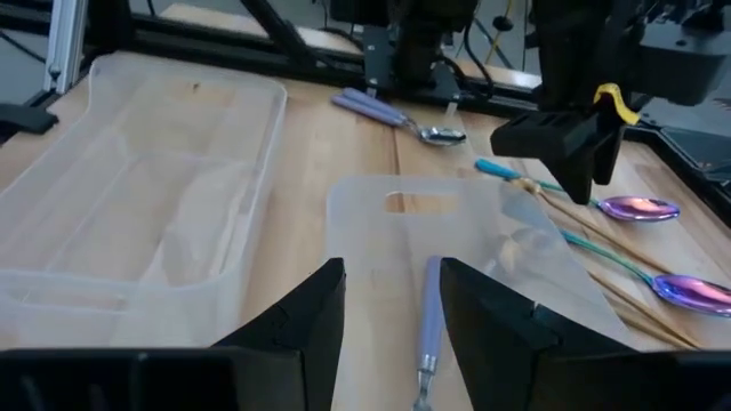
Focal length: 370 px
Query: Suppose a light puff of air blows the iridescent spoon at (625, 207) slightly toward the camera's left. Do the iridescent spoon at (625, 207) and the lilac-handled spoon at (354, 101) end up further apart or closer together?
Result: Closer together
Query: Which half, bottom or top, does the iridescent spoon at (625, 207) occupy after the frame is given a three-quarter turn anticlockwise?
Result: Bottom
Query: With y measured downward from the top of the image, whose center has the lower y number, the handle at (432, 313) or the lilac-handled spoon at (354, 101)?
Result: The lilac-handled spoon
Query: If the iridescent spoon at (625, 207) and the handle at (432, 313) were towed in a line straight toward the camera, would the handle at (432, 313) be in front?
Result: Yes
Query: If the handle at (432, 313) is ranked as less distant from the camera than the iridescent spoon at (625, 207), is that ranking correct or wrong?
Result: Correct
